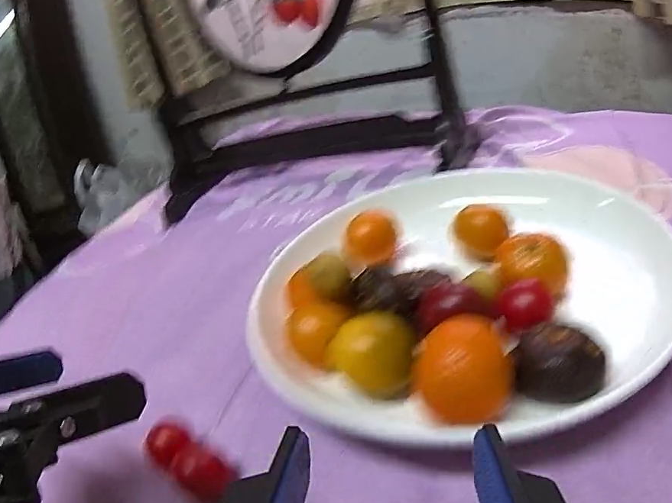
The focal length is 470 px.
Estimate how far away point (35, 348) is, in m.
0.352
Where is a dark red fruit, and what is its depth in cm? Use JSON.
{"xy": [445, 301], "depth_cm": 22.1}
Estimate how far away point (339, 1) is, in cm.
33.5
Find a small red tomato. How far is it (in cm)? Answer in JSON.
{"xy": [525, 301], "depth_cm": 22.6}
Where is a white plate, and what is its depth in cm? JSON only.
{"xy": [631, 291], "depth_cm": 24.2}
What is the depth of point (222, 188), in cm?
56.4
